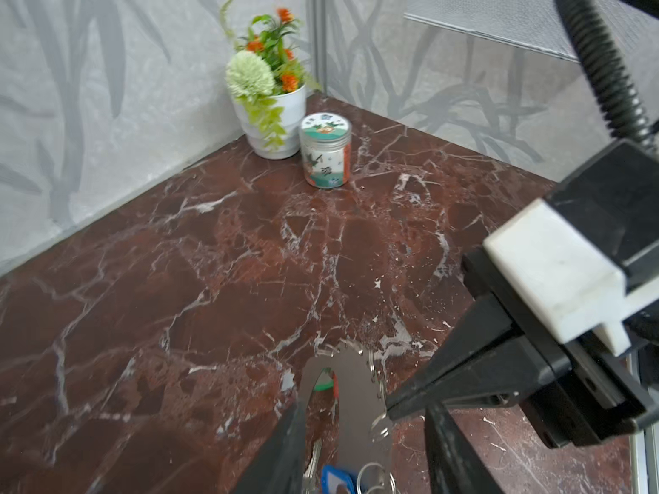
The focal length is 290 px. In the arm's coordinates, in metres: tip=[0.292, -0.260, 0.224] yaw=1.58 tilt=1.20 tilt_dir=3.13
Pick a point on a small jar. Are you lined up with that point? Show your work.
Small jar: pixel (325, 130)
Going straight down, the gripper lands at: (350, 471)
Offset right in the image ≈ -0.049 m
Offset up in the image ≈ 0.415 m
Image right, in the arm's axes = (cos(yaw), sin(yaw)) = (cos(1.58), sin(1.58)) = (-0.009, 1.000)
Image up, in the arm's axes = (-sin(yaw), cos(yaw)) = (-1.000, -0.009)
Move = offset right × image right + offset up × image up = -0.049 × (-0.009, 1.000) + 0.415 × (-1.000, -0.009) = (-0.415, -0.053) m
Goal = tip + move = (0.292, -0.260) + (-0.415, -0.053) = (-0.123, -0.313) m
Length of the move = √((-0.415)² + (-0.053)²) = 0.418 m
Lined up (within 0.02 m)? 0.418 ≥ 0.02, so no
